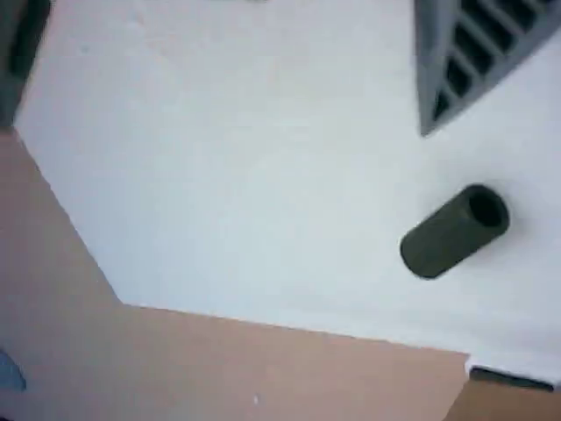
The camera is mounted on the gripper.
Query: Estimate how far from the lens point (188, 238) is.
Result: 247 mm, roughly.
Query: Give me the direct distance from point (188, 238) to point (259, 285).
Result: Around 53 mm.
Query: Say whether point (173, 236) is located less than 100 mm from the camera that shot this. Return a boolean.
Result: False
